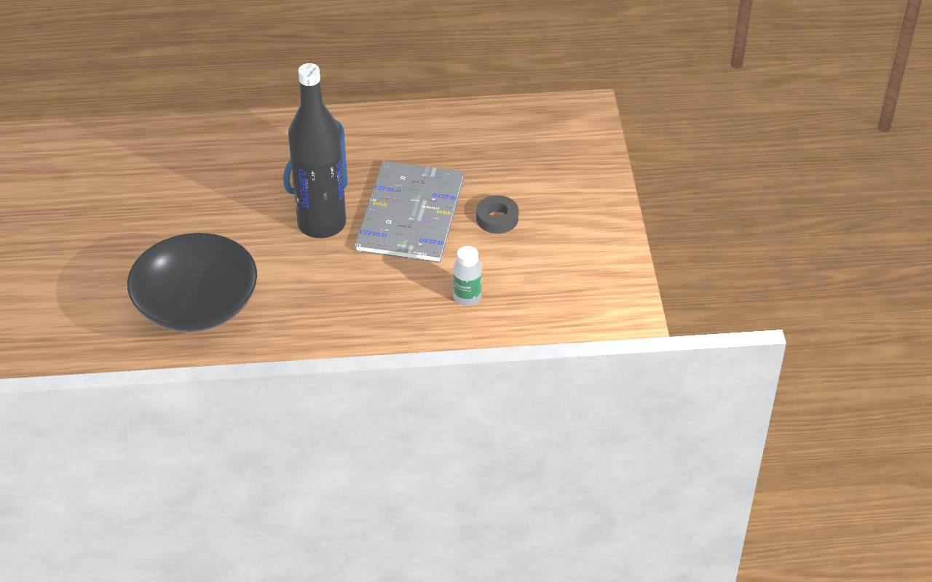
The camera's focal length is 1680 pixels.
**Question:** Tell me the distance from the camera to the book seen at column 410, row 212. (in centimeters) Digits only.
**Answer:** 261

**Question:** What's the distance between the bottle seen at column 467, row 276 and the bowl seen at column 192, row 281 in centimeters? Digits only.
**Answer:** 42

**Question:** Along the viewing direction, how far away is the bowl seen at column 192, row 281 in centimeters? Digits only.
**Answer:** 251

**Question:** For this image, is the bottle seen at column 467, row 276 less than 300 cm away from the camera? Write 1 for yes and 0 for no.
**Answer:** 1

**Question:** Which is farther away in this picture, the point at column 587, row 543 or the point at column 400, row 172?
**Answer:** point at column 400, row 172

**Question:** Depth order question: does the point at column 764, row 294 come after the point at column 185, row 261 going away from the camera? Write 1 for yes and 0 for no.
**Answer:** 1

